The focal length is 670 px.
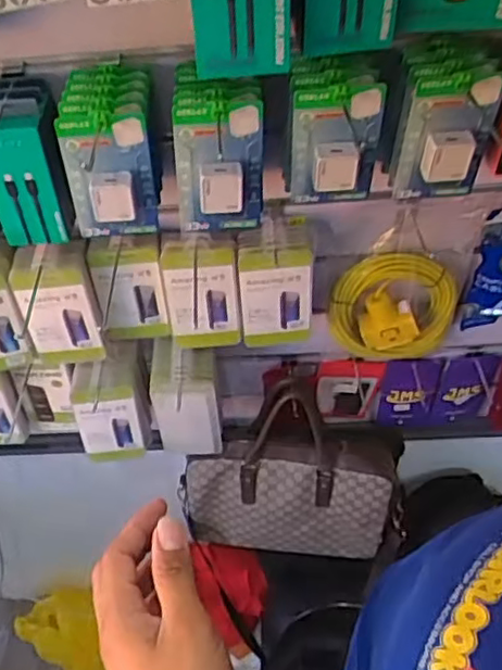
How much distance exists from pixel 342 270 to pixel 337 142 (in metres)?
0.267

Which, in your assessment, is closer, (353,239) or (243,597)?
(353,239)

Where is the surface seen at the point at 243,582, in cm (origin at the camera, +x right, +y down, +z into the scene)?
(-1.9, 51.4, 144.2)

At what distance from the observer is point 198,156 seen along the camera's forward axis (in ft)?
2.073

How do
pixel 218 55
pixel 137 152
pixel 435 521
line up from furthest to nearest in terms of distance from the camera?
pixel 435 521
pixel 137 152
pixel 218 55

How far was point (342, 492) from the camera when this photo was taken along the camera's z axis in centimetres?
111.6

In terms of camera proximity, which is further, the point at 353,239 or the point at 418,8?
the point at 353,239

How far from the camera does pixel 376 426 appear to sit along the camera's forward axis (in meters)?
1.189

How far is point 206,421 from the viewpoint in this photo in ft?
3.207

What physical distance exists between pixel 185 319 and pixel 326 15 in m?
0.432

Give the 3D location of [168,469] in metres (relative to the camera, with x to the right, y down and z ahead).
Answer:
(-0.172, 0.277, 1.398)

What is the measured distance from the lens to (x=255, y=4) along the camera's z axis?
522mm

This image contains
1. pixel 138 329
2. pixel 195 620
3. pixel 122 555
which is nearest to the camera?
pixel 195 620

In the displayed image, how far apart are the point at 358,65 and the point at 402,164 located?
11.3 centimetres

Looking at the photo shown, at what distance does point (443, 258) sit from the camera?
2.990ft

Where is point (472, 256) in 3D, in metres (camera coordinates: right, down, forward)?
(0.283, -0.103, 0.889)

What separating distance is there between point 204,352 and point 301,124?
1.260 feet

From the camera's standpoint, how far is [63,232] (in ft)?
2.397

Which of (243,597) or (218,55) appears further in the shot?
(243,597)

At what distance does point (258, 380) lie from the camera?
107.8cm

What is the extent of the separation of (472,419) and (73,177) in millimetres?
809

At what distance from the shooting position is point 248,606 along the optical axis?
1429 mm

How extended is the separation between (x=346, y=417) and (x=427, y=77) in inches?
26.05
